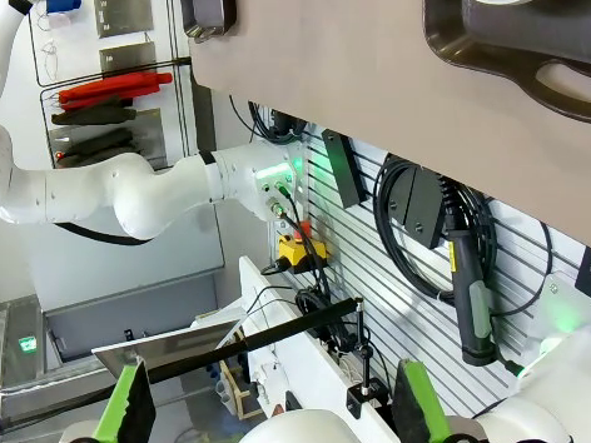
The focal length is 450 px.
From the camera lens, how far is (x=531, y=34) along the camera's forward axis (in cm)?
26.9

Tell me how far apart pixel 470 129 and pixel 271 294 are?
2.801 feet

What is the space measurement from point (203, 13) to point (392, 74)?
1.816ft

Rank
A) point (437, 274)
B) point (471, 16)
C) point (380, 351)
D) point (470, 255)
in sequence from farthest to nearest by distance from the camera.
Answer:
point (380, 351) → point (437, 274) → point (470, 255) → point (471, 16)

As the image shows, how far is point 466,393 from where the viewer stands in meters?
0.641

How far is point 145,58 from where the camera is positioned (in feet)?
12.552

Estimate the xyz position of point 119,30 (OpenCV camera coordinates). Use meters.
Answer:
(-1.552, -1.745, 3.643)

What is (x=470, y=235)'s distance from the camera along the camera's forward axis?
1.710 feet

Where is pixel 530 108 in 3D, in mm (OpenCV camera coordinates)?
(169, -83, 291)

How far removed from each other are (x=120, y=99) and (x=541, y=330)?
3.939m

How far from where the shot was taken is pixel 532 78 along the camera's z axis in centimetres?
25.9

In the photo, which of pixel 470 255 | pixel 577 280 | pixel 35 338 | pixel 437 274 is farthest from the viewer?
pixel 35 338

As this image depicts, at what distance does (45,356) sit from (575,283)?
428.5 cm

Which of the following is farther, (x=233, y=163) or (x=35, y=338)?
(x=35, y=338)

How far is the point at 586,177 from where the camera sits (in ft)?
0.858

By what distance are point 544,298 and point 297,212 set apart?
56.9cm

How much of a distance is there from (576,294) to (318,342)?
0.661 m

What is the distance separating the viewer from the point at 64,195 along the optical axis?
771 millimetres

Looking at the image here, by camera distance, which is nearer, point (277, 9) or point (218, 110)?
point (277, 9)

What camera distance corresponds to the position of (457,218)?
54.1cm

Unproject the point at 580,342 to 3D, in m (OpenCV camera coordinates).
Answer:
(0.288, 0.116, 0.383)

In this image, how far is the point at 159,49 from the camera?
3.849 m

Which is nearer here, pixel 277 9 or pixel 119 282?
pixel 277 9
